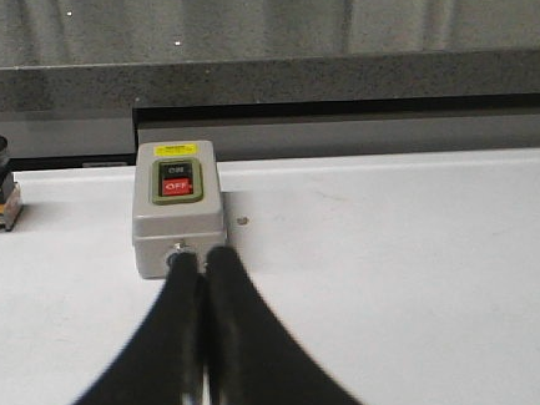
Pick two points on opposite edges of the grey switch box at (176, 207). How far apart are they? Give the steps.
Real size ≈ 5.5 cm
Opposite edges: (133, 212), (221, 203)
Size in the image = √((221 − 133)² + (212 − 203)²) = 88 px
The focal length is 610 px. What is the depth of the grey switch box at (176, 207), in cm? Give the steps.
Depth = focal length × real size ÷ size in the image = 610 × 5.5 ÷ 88 = 38.1 cm
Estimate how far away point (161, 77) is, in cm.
49.7
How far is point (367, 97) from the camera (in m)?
0.51
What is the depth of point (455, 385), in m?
0.32
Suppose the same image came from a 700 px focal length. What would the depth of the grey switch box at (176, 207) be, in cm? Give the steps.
Depth = focal length × real size ÷ size in the image = 700 × 5.5 ÷ 88 = 43.8 cm
